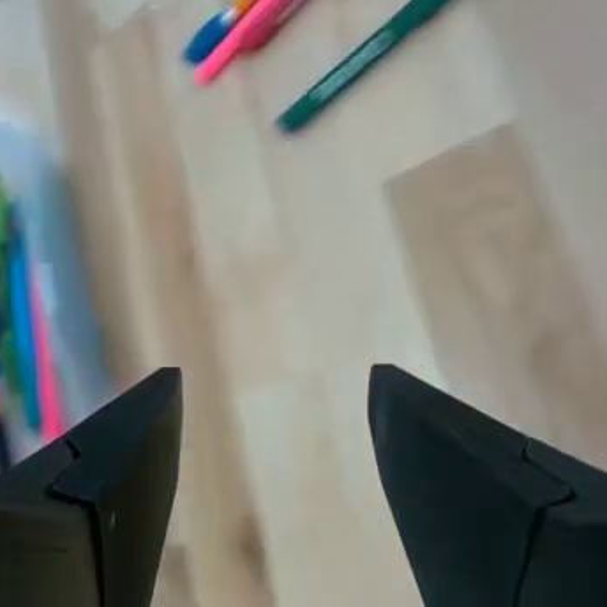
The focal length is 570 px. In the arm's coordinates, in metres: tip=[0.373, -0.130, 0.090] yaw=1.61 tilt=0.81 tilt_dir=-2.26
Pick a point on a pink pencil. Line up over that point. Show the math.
Pink pencil: at (228, 50)
Going straight down, the gripper lands at: (446, 389)
Offset right in the picture ≈ -0.078 m
Offset up in the picture ≈ 0.145 m
Picture right, in the arm's axes = (cos(yaw), sin(yaw)) = (cos(1.61), sin(1.61)) = (-0.039, 0.999)
Picture up, in the arm's axes = (-sin(yaw), cos(yaw)) = (-0.999, -0.039)
Move = offset right × picture right + offset up × picture up = -0.078 × (-0.039, 0.999) + 0.145 × (-0.999, -0.039) = (-0.142, -0.084) m
Goal = tip + move = (0.373, -0.130) + (-0.142, -0.084) = (0.231, -0.214) m
Distance to move = √((-0.142)² + (-0.084)²) = 0.165 m
Lined up before moving (within 0.02 m)? 0.165 ≥ 0.02, so no
